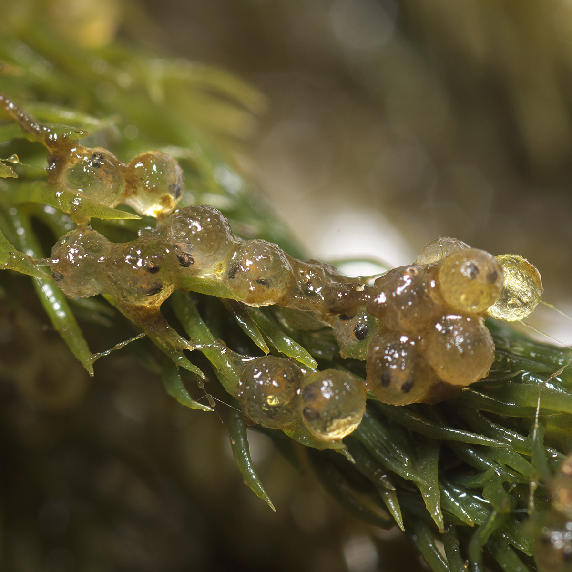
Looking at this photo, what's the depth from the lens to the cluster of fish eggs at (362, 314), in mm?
around 18 mm
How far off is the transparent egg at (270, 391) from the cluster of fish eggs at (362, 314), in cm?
around 0.3 cm
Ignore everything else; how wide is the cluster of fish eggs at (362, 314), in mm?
around 4 mm
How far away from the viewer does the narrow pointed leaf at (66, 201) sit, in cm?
around 1.9 cm
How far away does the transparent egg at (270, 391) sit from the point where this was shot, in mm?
around 18 mm
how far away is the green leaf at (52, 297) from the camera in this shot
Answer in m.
around 0.020 m
